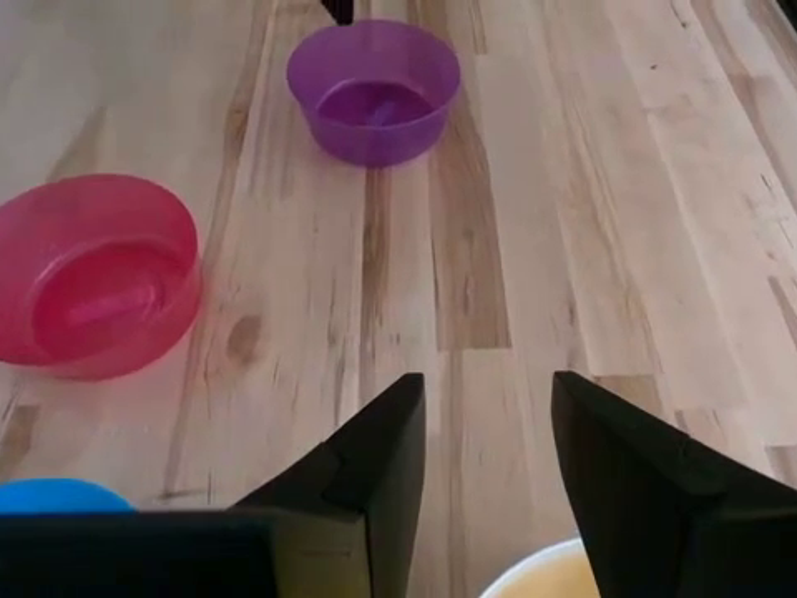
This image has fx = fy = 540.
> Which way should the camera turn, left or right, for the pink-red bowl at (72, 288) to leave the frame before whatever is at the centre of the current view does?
Right.
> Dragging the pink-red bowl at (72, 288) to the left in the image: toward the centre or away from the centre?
Away from the centre.
